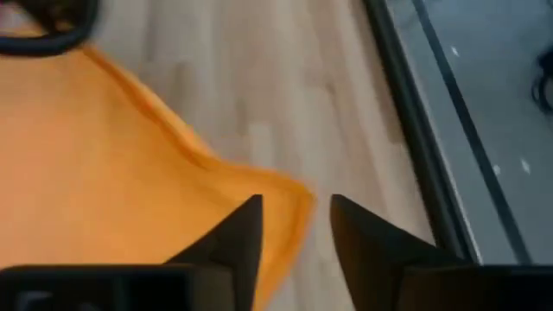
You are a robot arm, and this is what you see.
1. Is it the case that the point at column 278, row 12 lies farther from the camera than the point at column 348, row 231?
Yes
2. Tell which is farther away: the point at column 130, row 155 or the point at column 133, row 22.
The point at column 133, row 22
3. How far away does the point at column 373, row 296 sit from the point where this was shot? A rough figure will do.
7 cm
4. Less than 300 cm from the camera: is that where the point at column 449, row 99 is?
Yes
5. How much distance separates the camera from the point at column 486, row 68? A rough figure will do.
151 cm
6. How far do you reckon the point at column 130, row 155 is from the point at column 133, row 22? A rough figure will do.
15 cm
